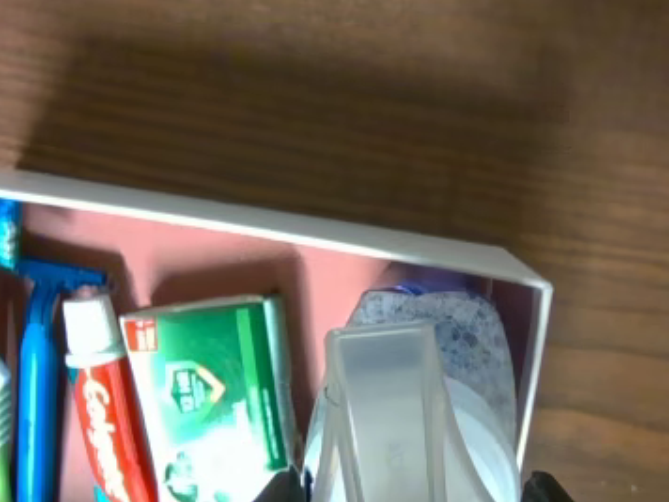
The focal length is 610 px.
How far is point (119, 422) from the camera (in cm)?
22.5
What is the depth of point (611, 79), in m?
0.222
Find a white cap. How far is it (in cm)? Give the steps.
Position in the image: (89, 316)
Edge pixels: (88, 298), (96, 354)
Span in the image = sqrt((96 - 88)^2 + (354 - 298)^2) = 57 px
True span ≈ 2.0 cm
Depth = focal length * true span / span in the image = 610 * 2.0 / 57 = 21.4 cm
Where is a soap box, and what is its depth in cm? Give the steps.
Position in the image: (205, 346)
Edge pixels: (146, 427), (289, 406)
Span in the image = sqrt((289 - 146)^2 + (427 - 406)^2) = 145 px
True span ≈ 5.2 cm
Depth = focal length * true span / span in the image = 610 * 5.2 / 145 = 21.9 cm
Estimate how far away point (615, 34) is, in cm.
21.9
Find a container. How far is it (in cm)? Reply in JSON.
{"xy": [181, 251], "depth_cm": 23.2}
